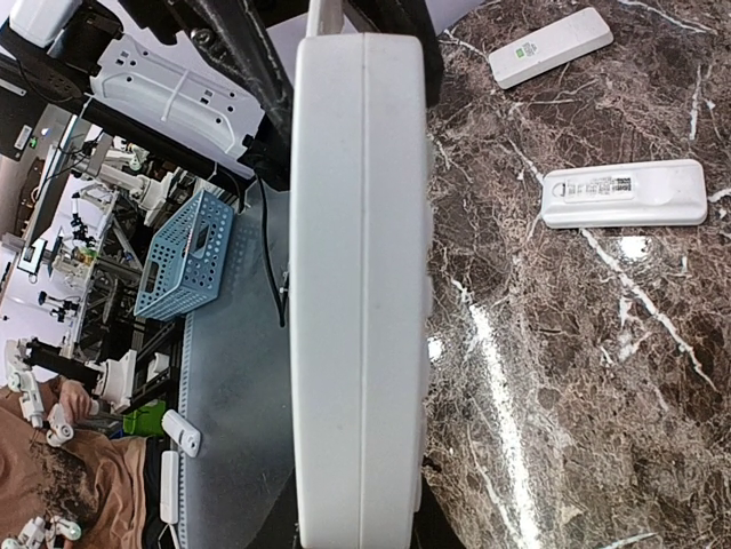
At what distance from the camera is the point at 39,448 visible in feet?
2.108

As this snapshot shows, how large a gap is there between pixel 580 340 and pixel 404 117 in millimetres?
253

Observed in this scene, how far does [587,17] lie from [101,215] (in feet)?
12.199

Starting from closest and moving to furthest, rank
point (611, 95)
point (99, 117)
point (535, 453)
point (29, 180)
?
1. point (535, 453)
2. point (611, 95)
3. point (99, 117)
4. point (29, 180)

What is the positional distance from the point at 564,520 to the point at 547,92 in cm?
37.0

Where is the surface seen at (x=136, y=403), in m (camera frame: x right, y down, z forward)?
(-0.523, 0.306, 0.807)

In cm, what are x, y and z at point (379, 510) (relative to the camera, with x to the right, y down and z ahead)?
(0.4, 3.7, 5.4)

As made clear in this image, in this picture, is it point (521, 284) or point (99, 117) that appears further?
point (99, 117)

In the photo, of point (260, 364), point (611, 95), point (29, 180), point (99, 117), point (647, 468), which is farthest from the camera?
point (29, 180)

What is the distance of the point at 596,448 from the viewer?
0.207m

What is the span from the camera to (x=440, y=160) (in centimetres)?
40.2

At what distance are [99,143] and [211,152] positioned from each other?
0.295 m

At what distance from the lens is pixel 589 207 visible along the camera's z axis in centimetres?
24.8

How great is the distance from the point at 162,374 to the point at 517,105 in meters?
0.755

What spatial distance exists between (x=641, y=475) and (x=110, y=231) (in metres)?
3.829

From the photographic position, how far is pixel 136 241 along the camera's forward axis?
328.0 centimetres

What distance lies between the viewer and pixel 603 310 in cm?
23.7

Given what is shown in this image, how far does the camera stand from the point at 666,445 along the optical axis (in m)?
0.174

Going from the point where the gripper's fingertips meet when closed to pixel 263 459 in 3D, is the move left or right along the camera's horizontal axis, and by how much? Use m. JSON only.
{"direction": "left", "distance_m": 0.113}

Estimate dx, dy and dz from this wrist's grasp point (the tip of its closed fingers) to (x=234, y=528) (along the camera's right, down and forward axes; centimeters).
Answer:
(-16.1, 28.7, 33.9)

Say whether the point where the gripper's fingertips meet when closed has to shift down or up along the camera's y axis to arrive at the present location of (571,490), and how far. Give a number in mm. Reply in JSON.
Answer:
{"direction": "down", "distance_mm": 91}

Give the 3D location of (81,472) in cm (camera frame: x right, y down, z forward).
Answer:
(-63.8, 46.0, 68.1)

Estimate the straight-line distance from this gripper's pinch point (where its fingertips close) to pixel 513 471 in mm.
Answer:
207

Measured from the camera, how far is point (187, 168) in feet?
2.240

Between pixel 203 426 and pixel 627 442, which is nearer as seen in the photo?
pixel 627 442

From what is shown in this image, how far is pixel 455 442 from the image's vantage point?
0.932 ft

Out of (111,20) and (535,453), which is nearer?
(535,453)
